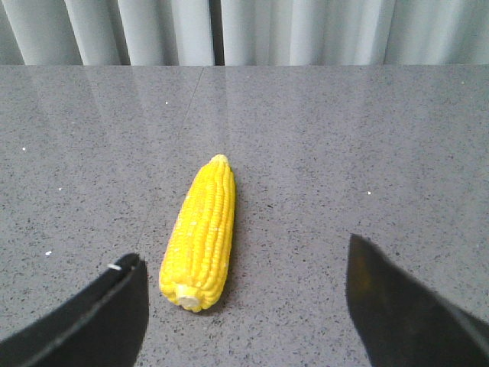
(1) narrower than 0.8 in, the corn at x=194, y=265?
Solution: no
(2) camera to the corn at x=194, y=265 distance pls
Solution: The corn at x=194, y=265 sits about 0.273 m away.
